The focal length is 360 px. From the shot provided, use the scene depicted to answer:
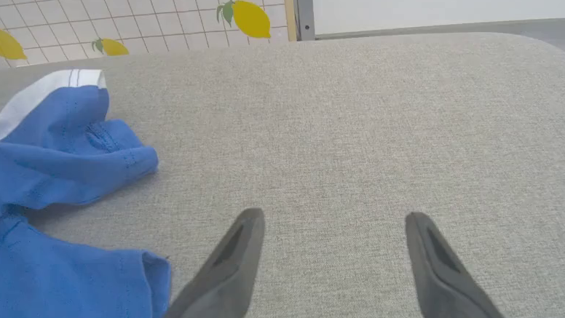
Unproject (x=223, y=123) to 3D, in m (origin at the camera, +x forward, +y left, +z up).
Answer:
(0.290, 0.044, 0.027)

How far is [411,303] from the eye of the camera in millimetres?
171

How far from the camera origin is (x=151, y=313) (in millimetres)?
176

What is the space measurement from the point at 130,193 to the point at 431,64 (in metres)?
0.29

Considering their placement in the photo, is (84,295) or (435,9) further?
(435,9)

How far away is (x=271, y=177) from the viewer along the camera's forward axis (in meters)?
0.24

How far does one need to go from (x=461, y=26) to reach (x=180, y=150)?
108.5 cm

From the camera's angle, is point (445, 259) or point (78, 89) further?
point (78, 89)

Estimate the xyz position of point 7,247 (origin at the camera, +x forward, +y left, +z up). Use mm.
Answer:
(212, 154, -50)

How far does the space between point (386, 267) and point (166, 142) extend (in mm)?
182

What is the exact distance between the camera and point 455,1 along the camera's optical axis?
3.350ft

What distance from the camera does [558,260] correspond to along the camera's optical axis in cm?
18.1

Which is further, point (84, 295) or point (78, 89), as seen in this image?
point (78, 89)

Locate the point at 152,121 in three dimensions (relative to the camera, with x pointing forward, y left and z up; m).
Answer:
(0.299, 0.101, 0.028)

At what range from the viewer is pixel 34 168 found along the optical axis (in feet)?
0.71

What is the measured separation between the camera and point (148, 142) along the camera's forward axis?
0.915 ft

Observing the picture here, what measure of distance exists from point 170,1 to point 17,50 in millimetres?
396

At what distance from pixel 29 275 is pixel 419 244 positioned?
204 mm

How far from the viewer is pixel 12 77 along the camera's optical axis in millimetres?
394

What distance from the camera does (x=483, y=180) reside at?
0.743 feet

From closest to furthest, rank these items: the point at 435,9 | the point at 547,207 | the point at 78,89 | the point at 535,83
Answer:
the point at 547,207 → the point at 78,89 → the point at 535,83 → the point at 435,9

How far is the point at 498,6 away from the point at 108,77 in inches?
43.64

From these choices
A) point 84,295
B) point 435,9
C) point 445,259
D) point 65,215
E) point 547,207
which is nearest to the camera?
point 445,259
